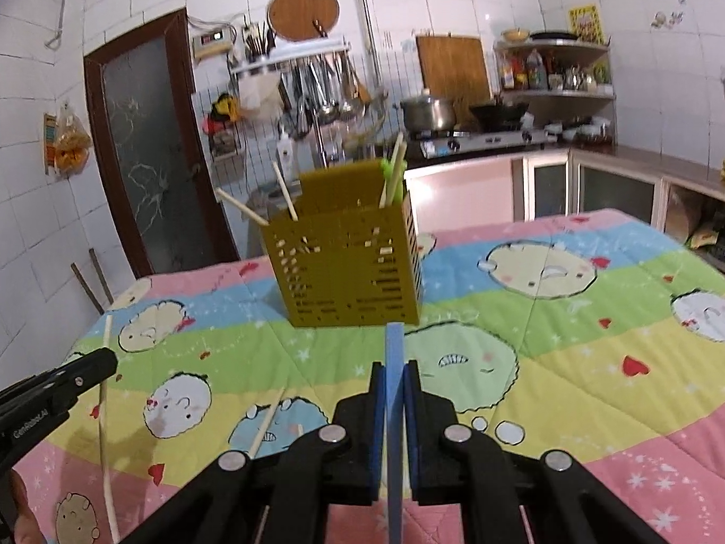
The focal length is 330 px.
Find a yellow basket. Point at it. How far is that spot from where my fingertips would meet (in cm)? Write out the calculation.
Where the fingertips would meet: at (395, 375), depth ≈ 12.9 cm
Yellow basket: at (345, 263), depth ≈ 32.7 cm
Forward = object depth - fingertip depth = 32.7 - 12.9 = 19.8 cm
Right of the fingertips ≈ -4.9 cm
Down from the fingertips ≈ -5.8 cm
Distance = √(forward² + right² + down²) = √(19.8² + (-4.9)² + (-5.8)²) = 21.2 cm
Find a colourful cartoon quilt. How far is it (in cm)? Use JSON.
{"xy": [584, 335], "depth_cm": 27.0}
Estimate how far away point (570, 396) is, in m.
0.220
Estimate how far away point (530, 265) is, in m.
0.399
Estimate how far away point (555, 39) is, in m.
1.327
